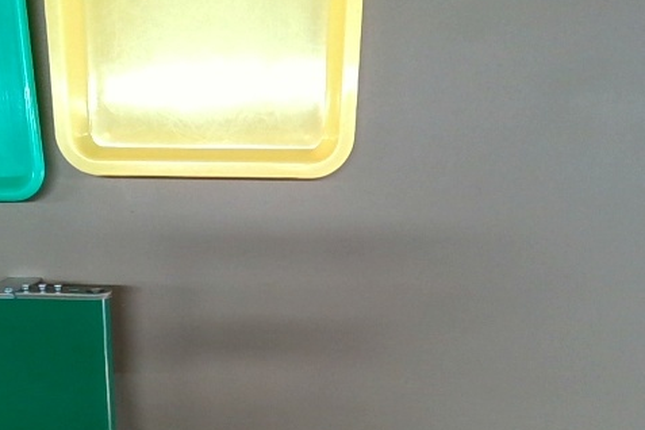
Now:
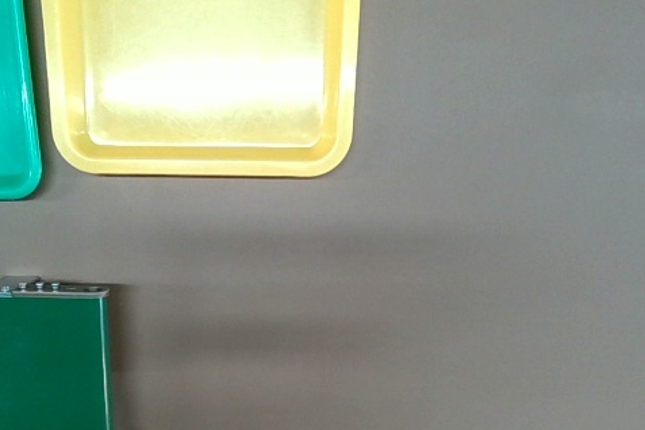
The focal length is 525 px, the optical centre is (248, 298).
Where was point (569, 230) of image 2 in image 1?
[571, 232]
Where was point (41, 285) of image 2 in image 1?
[43, 287]
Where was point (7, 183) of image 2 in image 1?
[10, 184]
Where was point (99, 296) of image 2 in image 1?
[101, 298]
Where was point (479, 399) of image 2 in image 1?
[481, 400]
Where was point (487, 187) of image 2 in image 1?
[489, 188]
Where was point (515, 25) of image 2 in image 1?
[517, 27]
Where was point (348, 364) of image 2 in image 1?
[350, 365]
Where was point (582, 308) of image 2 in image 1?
[583, 310]
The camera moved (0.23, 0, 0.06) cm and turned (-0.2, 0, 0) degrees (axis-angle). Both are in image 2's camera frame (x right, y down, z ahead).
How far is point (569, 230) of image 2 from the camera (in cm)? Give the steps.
Same point in image 1: (571, 232)
Lens distortion: small
Without the rotation = (571, 232) rotated by (0.2, 0, 0) degrees = (571, 230)
Shift in x = 571 - 569 = 2 px, too small to triangulate
Depth: about 50.4 cm
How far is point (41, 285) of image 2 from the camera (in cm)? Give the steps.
Same point in image 1: (43, 287)
Lens distortion: small
Without the rotation = (43, 287) rotated by (0.2, 0, 0) degrees = (43, 285)
Shift in x = 43 - 41 = 2 px, too small to triangulate
Depth: about 47.0 cm
